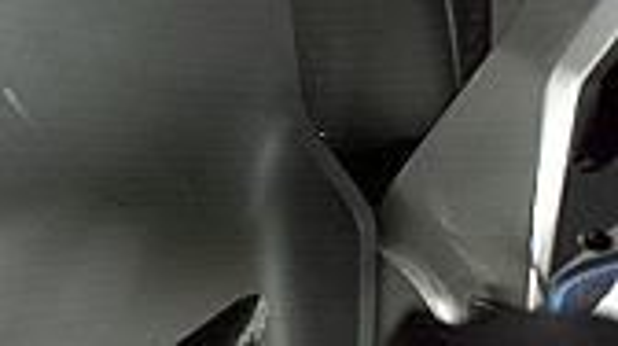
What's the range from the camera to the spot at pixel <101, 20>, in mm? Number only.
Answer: 120
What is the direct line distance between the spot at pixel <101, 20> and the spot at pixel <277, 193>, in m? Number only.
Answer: 0.099
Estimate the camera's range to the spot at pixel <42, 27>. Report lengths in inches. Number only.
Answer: 4.4
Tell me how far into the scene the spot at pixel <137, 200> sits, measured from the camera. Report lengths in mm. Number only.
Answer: 135
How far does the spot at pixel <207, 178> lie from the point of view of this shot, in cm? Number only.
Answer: 15.0
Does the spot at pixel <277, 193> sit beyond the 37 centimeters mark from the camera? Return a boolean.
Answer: false
